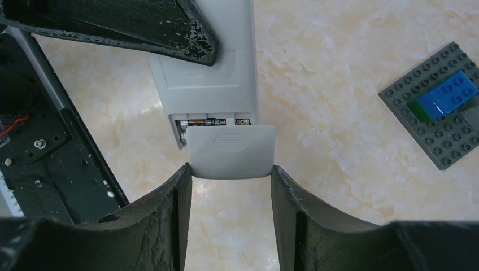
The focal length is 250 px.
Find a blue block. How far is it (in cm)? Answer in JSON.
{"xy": [443, 100], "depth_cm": 28.5}
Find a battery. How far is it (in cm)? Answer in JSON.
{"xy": [212, 121], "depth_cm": 13.7}
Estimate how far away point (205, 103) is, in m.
0.129
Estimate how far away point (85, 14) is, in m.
0.096
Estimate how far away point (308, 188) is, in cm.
32.2
